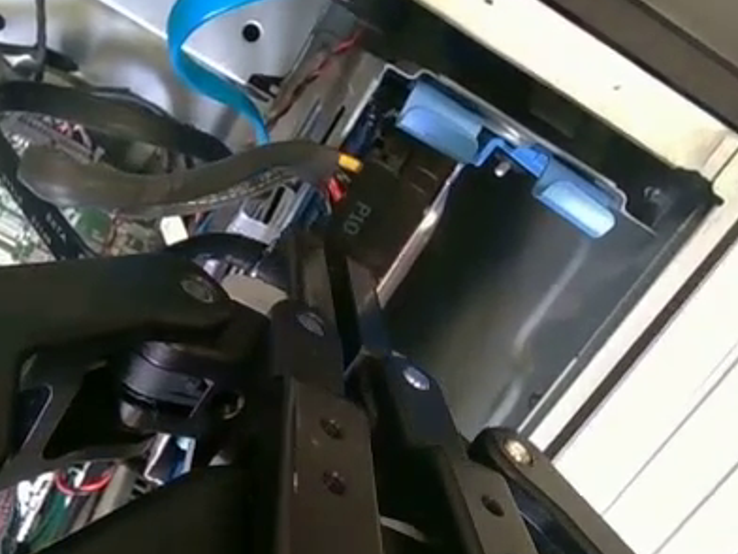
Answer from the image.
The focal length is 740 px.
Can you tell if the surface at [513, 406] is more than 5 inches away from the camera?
yes
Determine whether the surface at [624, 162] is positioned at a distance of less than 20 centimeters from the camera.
yes
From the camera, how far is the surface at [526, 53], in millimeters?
approx. 136 millimeters
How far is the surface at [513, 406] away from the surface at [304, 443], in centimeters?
approx. 10.8 centimeters
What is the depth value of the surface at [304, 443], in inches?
approx. 3.3 inches
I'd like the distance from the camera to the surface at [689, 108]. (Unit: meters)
approx. 0.142 meters
